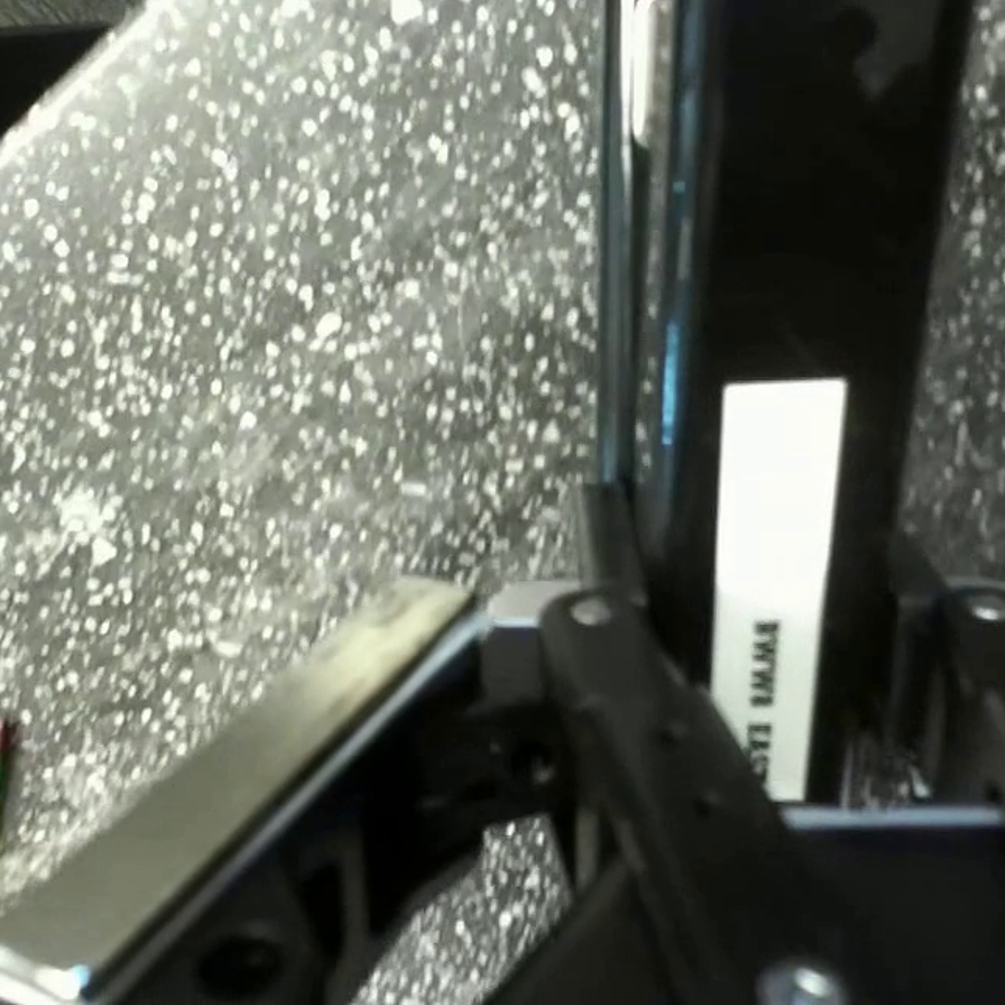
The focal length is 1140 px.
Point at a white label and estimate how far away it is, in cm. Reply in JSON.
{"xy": [787, 538], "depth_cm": 13.1}
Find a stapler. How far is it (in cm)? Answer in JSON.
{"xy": [809, 289], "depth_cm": 11.9}
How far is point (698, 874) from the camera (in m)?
0.077
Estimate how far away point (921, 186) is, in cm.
11.4
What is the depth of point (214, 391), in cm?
22.2
